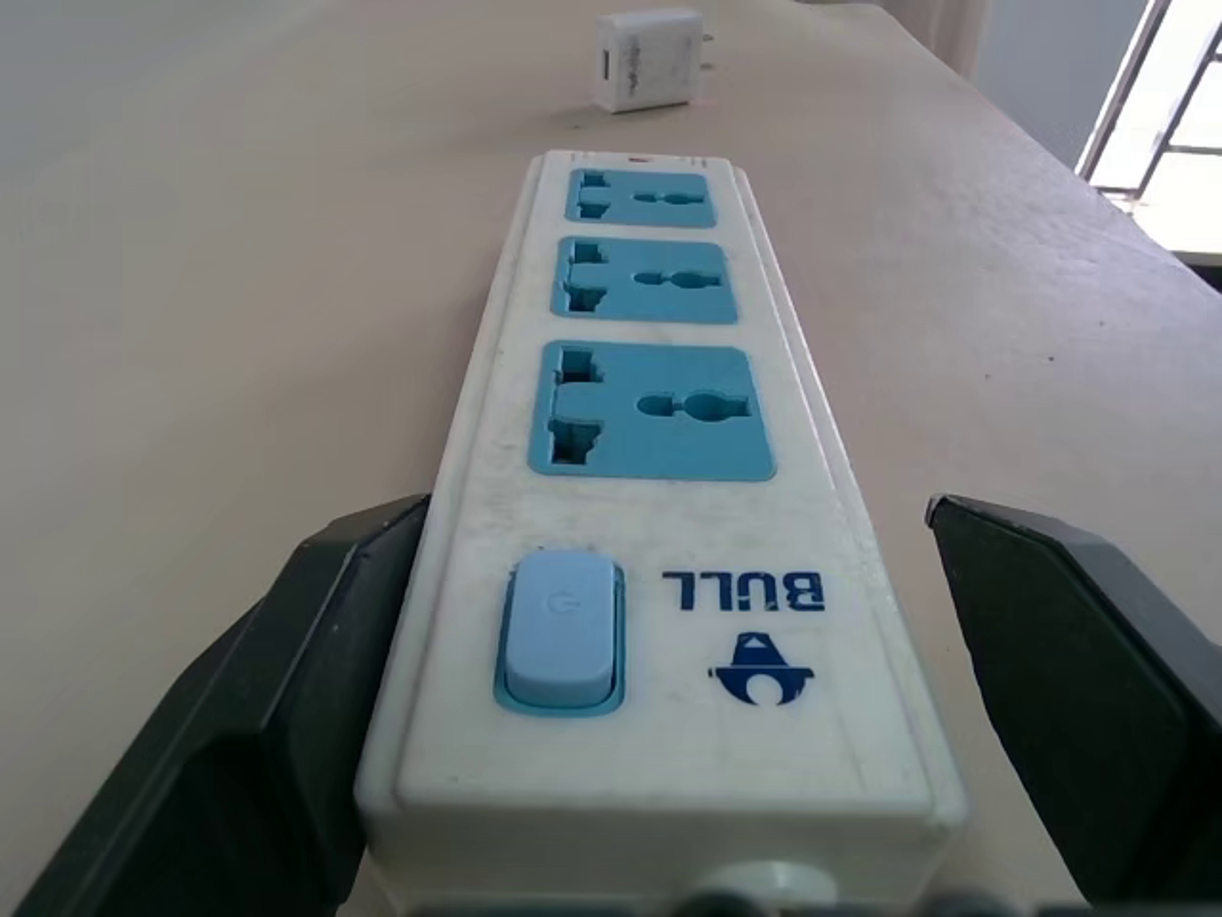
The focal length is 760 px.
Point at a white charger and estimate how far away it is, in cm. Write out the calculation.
Pixel: (652, 63)
Endpoints: (596, 62), (699, 62)
Apparent size = 699 - 596 = 103 px
Real size ≈ 4.5 cm
Depth = focal length × real size / apparent size = 760 × 4.5 / 103 = 33.2 cm
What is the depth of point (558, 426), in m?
0.10
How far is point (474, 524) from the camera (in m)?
0.09
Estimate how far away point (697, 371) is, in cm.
11.2
